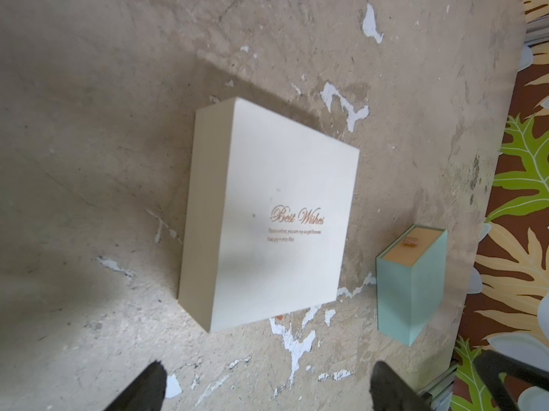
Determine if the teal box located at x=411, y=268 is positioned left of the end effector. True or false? false
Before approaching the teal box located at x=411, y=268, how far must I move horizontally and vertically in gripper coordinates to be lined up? Move the gripper 13.1 centimeters right and 5.3 centimeters down.
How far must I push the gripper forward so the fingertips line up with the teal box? Estimated 14.2 centimeters.
